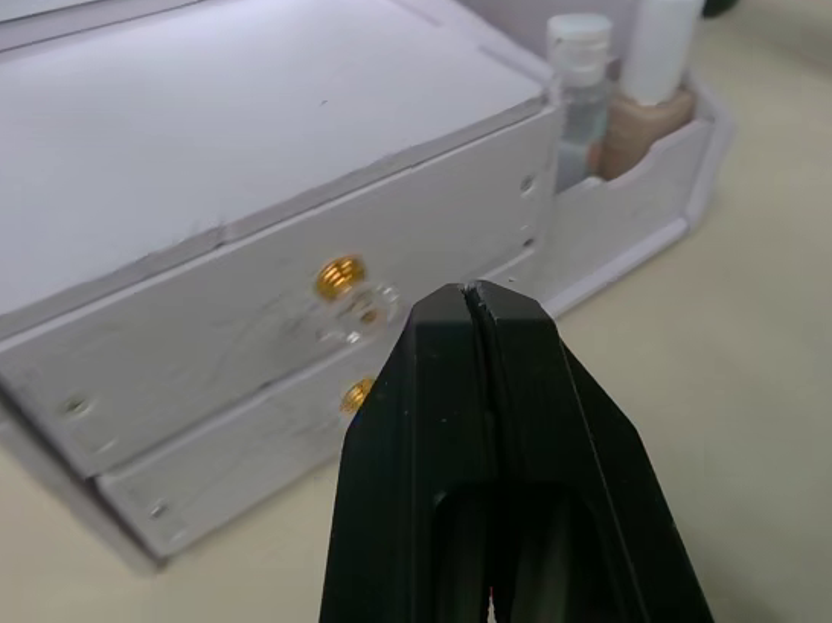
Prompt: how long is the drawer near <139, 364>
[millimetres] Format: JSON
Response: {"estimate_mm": 153}

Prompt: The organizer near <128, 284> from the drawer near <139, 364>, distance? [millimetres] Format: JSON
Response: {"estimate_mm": 22}

